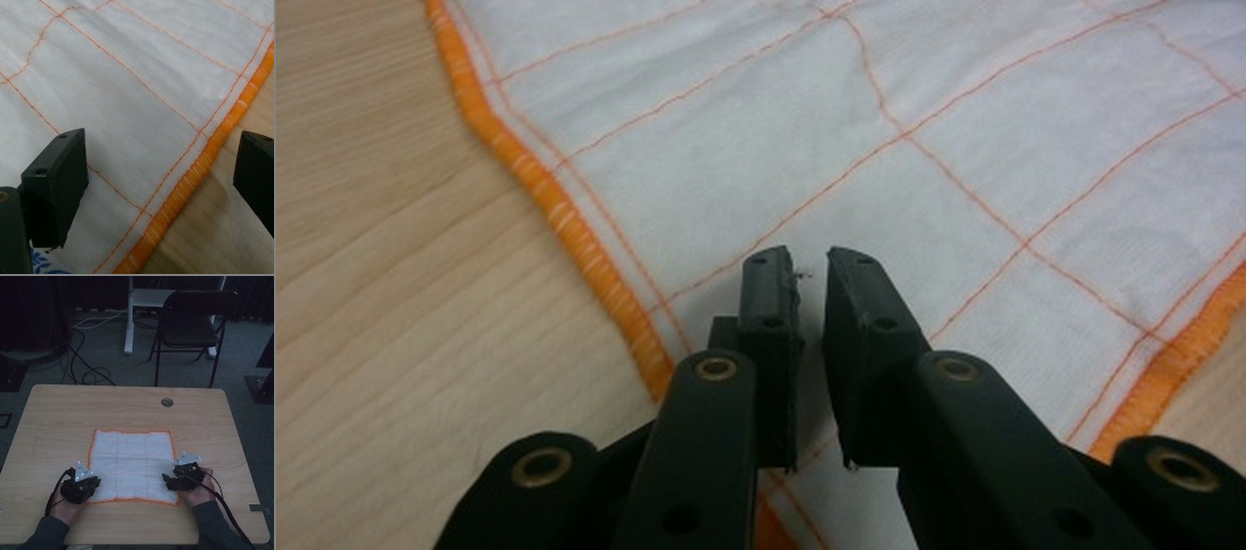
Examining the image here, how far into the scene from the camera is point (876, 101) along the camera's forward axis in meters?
0.149

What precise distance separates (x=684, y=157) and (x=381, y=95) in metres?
0.091

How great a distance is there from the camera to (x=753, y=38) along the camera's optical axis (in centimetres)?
16.0

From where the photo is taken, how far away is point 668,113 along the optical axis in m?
0.144

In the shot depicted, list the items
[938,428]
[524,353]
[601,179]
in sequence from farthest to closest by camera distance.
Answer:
[601,179], [524,353], [938,428]

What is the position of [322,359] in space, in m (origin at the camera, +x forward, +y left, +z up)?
(0.107, 0.096, -0.018)

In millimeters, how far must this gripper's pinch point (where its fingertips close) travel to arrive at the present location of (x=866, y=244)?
27

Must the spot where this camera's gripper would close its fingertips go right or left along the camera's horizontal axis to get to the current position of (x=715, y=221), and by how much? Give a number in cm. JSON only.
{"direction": "left", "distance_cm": 2.1}

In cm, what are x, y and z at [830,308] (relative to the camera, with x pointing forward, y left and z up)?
(9.4, -1.3, -0.6)

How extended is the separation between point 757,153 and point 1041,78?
96 mm

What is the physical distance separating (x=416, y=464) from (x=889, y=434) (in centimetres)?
9.3

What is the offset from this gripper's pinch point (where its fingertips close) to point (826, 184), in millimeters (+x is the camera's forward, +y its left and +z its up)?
(21, -8, 32)

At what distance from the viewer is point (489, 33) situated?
15.7 cm

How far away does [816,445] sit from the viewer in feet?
0.298

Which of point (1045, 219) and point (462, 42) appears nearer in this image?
point (1045, 219)

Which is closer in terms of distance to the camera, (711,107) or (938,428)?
(938,428)

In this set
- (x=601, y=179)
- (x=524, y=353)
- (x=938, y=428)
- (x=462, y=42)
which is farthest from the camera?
(x=462, y=42)

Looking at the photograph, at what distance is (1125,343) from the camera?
117mm

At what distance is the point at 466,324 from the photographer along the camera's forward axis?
0.112 metres

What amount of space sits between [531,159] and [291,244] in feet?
0.193

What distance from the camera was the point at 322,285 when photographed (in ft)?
0.378

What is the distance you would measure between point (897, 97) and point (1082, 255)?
68mm

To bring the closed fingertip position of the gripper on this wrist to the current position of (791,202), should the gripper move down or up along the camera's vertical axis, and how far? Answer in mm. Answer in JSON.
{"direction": "up", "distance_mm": 27}

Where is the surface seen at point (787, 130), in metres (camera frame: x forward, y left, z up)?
(0.143, -0.007, 0.042)

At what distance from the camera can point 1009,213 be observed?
132mm

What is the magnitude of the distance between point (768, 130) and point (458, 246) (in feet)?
0.285

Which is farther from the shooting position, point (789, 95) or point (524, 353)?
point (789, 95)
